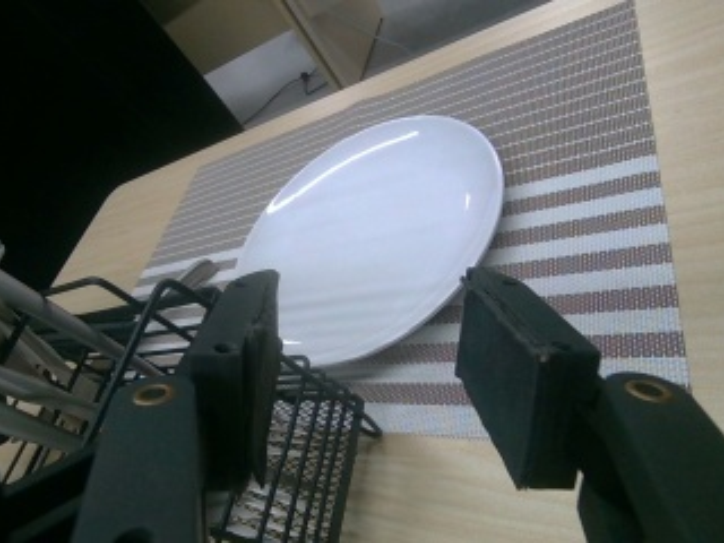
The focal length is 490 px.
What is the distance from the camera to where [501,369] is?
0.08m

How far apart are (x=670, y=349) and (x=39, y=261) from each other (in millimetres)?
1475

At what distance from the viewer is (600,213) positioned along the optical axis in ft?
0.84

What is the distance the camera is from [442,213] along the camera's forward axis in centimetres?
30.7

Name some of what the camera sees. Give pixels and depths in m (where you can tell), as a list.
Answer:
- white plate (378,238): 0.324 m
- basket (299,451)

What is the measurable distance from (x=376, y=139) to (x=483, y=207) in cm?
12.3

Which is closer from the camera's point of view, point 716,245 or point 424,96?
point 716,245

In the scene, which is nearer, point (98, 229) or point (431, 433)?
point (431, 433)

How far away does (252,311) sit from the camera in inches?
3.39

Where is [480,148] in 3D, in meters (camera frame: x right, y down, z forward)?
(0.072, -0.075, 0.305)

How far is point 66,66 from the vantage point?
135.2cm

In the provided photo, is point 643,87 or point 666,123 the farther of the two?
point 643,87

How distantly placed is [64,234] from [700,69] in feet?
4.88

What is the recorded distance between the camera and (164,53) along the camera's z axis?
4.663ft

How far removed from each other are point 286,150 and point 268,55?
7.755 feet

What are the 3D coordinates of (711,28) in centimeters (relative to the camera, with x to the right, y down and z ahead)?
(19.6, -13.7, 29.1)

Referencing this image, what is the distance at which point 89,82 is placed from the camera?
1.39m

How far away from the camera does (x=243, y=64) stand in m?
2.70
